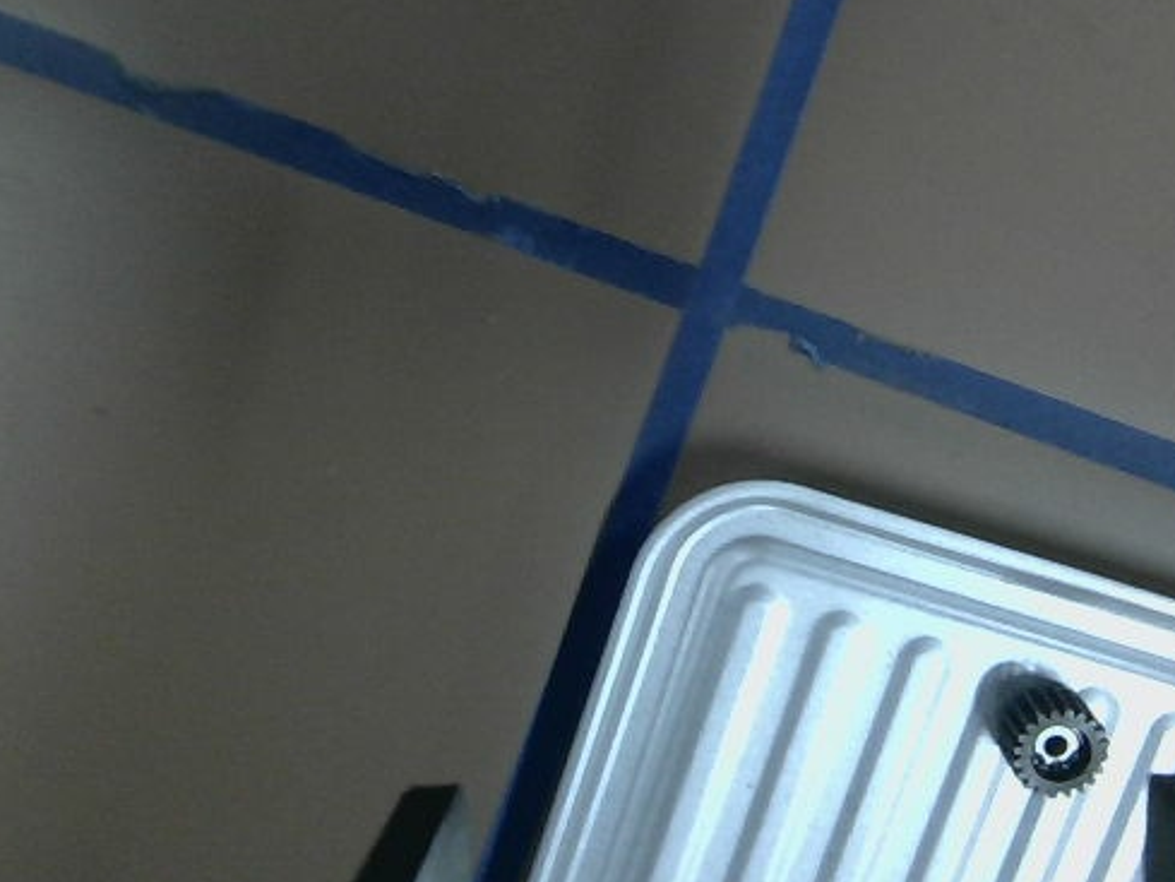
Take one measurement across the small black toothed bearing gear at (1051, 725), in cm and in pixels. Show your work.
Physical size ≈ 2.0 cm
Edges: (1007, 759), (1082, 702)
Apparent size = sqrt((1082 - 1007)^2 + (759 - 702)^2) = 94 px
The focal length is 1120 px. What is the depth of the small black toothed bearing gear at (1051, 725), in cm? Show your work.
Depth = focal length * physical size / apparent size = 1120 * 2.0 / 94 = 23.8 cm
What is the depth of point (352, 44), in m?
0.23
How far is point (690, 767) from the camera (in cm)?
25.2
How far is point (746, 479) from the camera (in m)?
0.24
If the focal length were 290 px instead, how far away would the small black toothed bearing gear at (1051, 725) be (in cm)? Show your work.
Depth = focal length * physical size / apparent size = 290 * 2.0 / 94 = 6.2 cm
